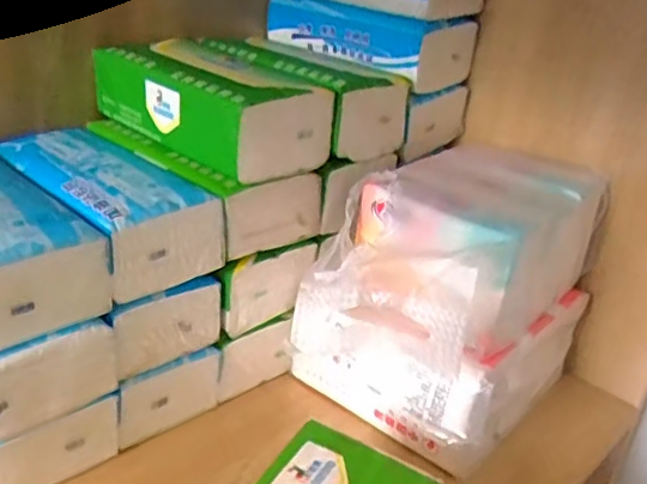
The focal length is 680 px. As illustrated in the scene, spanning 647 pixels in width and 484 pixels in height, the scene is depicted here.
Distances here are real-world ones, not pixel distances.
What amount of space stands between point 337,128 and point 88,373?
24.0 centimetres

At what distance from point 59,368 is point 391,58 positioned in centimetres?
35.6

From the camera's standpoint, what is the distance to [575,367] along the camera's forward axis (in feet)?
1.969

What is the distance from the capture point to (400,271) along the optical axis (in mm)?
442

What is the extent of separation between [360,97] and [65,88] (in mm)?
227

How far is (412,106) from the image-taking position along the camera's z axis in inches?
22.28

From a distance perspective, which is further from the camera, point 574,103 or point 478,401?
point 574,103

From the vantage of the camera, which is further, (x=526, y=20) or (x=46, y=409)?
(x=526, y=20)

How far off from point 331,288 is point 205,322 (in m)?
0.092

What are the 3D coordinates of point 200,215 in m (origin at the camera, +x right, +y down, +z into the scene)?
(-0.078, -0.017, 0.432)

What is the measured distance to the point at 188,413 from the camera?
491 millimetres

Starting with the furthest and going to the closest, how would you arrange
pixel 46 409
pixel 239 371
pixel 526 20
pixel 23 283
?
1. pixel 526 20
2. pixel 239 371
3. pixel 46 409
4. pixel 23 283

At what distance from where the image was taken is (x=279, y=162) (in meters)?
0.474

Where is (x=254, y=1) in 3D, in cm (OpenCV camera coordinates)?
(-6.4, -22.2, 63.0)

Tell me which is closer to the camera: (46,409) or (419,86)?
(46,409)

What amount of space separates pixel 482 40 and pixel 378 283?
27.5cm

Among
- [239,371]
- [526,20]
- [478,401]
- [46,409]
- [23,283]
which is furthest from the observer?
[526,20]

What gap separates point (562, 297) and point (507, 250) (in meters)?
0.152

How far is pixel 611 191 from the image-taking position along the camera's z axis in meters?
0.547

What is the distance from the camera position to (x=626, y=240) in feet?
1.800

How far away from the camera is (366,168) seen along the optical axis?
53.7 centimetres

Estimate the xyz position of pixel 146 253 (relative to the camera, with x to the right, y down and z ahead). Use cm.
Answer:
(-10.7, 0.7, 41.1)

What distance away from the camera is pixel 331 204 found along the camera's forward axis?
1.717 feet
